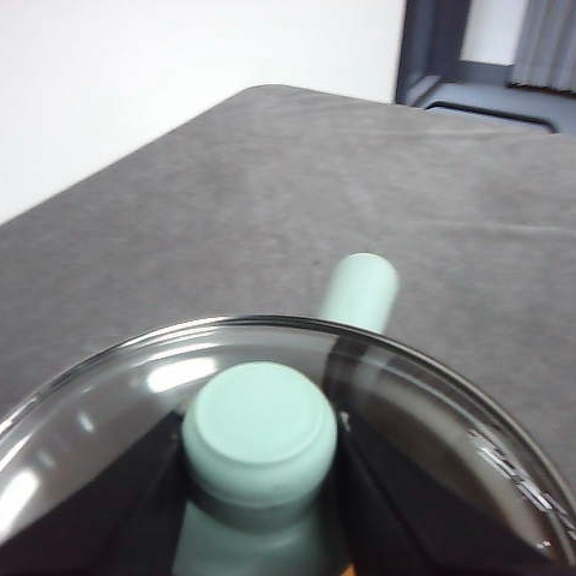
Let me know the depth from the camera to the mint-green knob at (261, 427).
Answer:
10.5 centimeters
